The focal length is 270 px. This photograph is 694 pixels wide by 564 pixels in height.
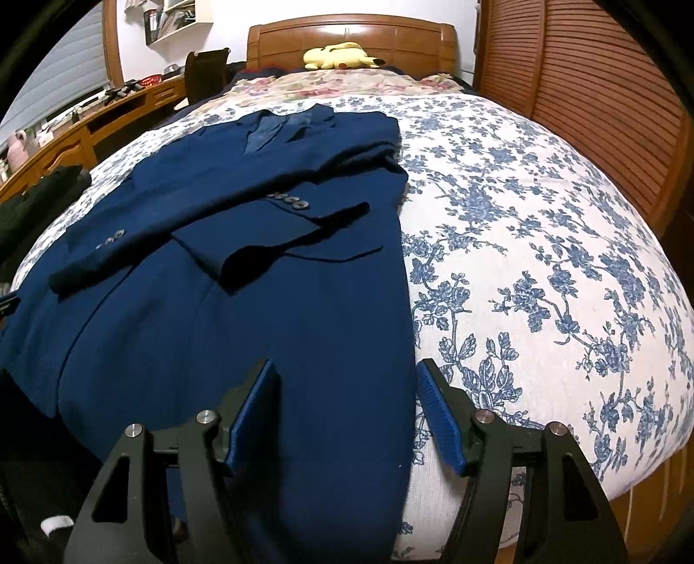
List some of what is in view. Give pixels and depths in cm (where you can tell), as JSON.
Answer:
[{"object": "bed", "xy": [541, 260], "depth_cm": 19.0}, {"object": "wooden desk", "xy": [108, 116]}, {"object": "navy suit jacket", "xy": [243, 303], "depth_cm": 16.8}, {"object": "wooden headboard", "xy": [351, 34]}]

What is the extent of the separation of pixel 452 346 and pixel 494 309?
4.5 cm

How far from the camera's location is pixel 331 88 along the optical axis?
35.55 inches

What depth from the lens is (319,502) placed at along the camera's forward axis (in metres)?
0.091

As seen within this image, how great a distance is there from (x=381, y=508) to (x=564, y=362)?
136 millimetres

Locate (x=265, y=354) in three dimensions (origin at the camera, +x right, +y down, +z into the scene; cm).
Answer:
(-4.6, 3.3, 14.3)

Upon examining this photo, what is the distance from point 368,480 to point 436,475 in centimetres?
3.2

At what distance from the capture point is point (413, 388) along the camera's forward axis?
0.412 feet

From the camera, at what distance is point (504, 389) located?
12.5cm

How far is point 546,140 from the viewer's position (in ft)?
1.161

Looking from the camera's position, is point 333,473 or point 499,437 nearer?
point 499,437

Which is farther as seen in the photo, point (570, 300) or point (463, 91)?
point (463, 91)

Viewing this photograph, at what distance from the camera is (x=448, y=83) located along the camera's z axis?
1014 mm

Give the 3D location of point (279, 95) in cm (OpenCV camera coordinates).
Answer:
(-27.3, -81.6, 83.9)

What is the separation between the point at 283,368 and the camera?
0.136 meters

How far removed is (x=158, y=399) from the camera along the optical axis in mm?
121

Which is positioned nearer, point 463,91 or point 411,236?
point 411,236

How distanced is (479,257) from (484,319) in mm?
65
